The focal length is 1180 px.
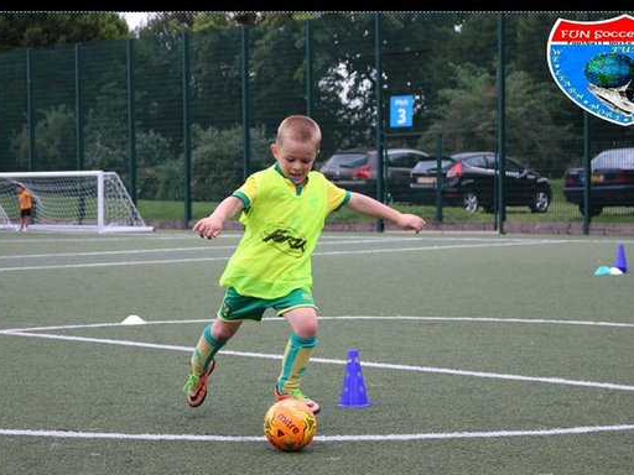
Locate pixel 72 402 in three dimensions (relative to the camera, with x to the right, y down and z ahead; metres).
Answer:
(-1.35, 0.91, 6.52)

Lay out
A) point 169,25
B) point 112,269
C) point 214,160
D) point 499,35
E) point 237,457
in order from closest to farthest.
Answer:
point 237,457 → point 112,269 → point 499,35 → point 214,160 → point 169,25

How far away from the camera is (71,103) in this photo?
36.3 meters

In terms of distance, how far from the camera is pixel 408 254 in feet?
64.8

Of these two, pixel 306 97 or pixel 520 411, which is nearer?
pixel 520 411

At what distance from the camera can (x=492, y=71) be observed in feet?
90.9

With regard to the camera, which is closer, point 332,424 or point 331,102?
point 332,424

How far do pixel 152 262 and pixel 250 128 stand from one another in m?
14.2

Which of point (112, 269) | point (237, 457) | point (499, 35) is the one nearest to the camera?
point (237, 457)

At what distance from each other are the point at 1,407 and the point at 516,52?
2269 centimetres

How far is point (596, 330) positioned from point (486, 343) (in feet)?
3.97

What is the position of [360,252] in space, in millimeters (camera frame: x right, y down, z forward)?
(760, 268, 20406)

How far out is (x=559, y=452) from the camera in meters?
5.22

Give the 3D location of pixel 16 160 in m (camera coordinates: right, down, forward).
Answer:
(-9.56, -2.46, 37.56)

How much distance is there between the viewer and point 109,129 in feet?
116

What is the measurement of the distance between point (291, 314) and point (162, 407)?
3.04ft

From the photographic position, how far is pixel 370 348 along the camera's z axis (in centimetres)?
867

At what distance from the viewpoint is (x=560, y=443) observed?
540 centimetres

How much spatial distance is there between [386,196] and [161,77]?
27.5ft

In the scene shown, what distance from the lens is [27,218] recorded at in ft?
109

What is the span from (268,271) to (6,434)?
1.55 m

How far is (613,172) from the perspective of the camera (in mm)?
25875
